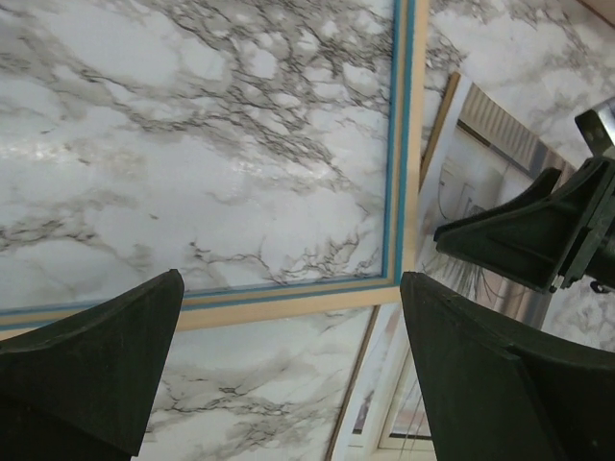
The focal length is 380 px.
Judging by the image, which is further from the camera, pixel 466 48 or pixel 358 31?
pixel 466 48

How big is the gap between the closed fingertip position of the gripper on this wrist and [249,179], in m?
0.158

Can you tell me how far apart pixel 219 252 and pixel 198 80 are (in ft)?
0.408

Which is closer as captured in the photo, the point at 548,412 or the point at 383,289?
the point at 548,412

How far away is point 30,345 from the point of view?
0.078 meters

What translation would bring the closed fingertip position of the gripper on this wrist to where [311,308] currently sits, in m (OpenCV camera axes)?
(0.008, 0.045, 0.179)

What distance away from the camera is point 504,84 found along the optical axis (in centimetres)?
41.5

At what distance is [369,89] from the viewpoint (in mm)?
331

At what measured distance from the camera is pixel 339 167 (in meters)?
0.326

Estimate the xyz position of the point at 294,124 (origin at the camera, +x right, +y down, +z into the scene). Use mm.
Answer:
(-12, -89, 302)

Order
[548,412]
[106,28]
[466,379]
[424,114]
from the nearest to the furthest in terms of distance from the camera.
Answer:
1. [548,412]
2. [466,379]
3. [106,28]
4. [424,114]

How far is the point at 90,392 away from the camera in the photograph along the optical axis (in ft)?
0.281

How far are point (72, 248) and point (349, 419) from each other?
10.99 inches

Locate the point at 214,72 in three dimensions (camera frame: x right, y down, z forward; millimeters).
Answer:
(-68, -117, 269)

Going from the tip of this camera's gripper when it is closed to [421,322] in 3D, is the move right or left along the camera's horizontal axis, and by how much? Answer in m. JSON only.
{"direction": "right", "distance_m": 0.044}

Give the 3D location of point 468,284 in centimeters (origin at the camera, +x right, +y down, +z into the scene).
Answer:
(17.6, 5.5, 41.7)

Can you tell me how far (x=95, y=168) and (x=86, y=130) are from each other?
0.024 metres

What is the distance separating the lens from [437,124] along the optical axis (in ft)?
1.211

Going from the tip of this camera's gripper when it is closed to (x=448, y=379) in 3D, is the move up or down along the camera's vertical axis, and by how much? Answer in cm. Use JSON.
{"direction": "down", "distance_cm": 2.1}

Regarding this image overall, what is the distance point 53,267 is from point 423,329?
0.230 metres

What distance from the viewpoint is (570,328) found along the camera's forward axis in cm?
53.9

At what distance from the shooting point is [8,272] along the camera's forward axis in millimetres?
225

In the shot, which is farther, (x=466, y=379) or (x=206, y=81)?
(x=206, y=81)

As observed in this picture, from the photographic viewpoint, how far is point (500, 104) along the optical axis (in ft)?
1.358

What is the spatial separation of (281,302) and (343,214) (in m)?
0.093

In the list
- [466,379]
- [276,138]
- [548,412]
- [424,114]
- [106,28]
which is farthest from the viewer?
[424,114]

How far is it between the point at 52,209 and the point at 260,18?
0.198m
